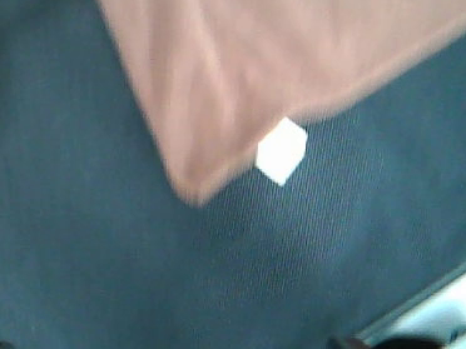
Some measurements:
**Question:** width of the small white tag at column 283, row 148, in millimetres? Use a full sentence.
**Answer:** Edge to edge, the small white tag at column 283, row 148 spans 27 millimetres.

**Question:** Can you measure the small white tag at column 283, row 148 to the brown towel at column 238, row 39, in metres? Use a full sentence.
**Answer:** In the real scene, the small white tag at column 283, row 148 and the brown towel at column 238, row 39 are separated by 0.077 metres, point to point.

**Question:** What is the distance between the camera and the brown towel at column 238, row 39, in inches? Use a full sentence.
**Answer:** The estimated depth of the brown towel at column 238, row 39 from the camera is 15.8 inches.

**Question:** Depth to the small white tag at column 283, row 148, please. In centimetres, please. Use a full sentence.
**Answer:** The distance between the lens and the small white tag at column 283, row 148 is 39.2 centimetres.

